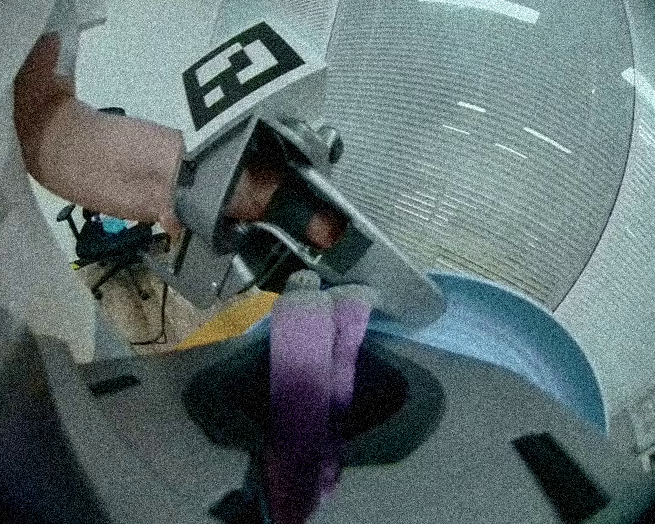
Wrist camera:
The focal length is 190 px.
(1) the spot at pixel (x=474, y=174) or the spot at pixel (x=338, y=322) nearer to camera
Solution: Should be the spot at pixel (x=338, y=322).
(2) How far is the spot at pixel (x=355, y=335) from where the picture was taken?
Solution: 8.9cm from the camera.
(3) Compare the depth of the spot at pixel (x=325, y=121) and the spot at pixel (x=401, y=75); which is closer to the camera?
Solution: The spot at pixel (x=401, y=75) is the nearer one.
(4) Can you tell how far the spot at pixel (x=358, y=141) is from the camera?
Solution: It's about 57.4cm away.
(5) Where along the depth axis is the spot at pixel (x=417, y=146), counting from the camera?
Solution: The spot at pixel (x=417, y=146) sits about 48.2cm away.
